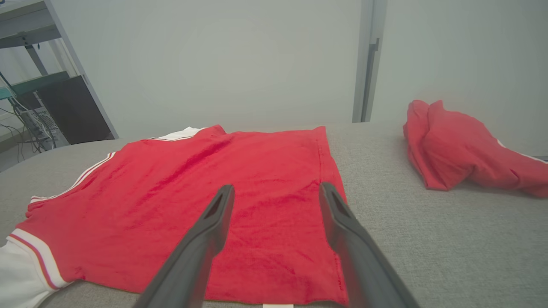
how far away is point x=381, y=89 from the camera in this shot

68.6 cm

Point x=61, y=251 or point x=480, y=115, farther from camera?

point x=480, y=115

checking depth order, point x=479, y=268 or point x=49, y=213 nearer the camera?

point x=479, y=268

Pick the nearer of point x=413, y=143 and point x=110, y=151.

point x=413, y=143

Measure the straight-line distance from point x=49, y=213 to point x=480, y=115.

112.3 cm

